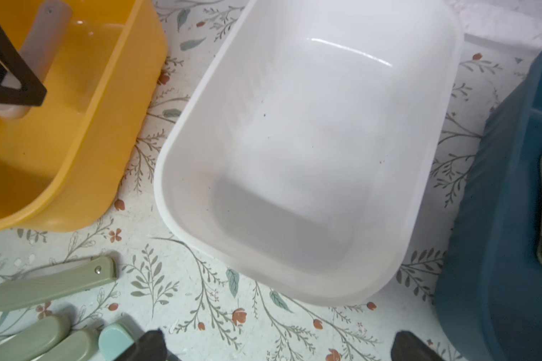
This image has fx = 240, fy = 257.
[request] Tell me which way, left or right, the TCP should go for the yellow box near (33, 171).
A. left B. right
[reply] A.
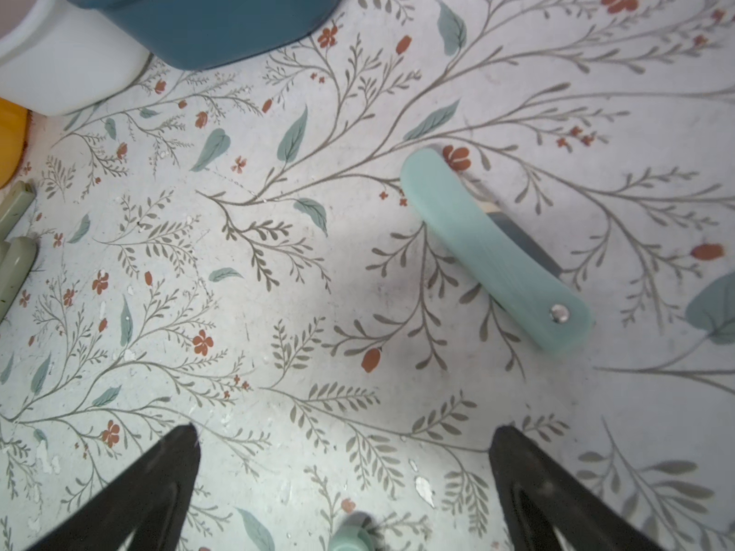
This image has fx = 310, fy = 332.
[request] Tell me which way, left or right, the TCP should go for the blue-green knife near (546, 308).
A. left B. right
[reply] B.
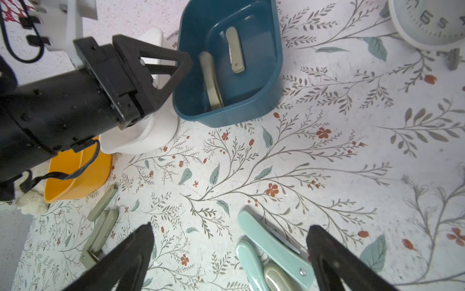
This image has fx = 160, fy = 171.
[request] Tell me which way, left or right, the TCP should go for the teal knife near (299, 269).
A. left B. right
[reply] B.
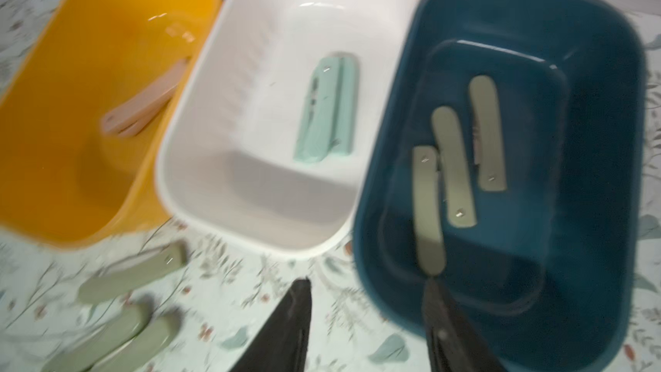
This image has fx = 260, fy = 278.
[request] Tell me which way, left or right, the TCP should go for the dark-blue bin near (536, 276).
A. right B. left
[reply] A.
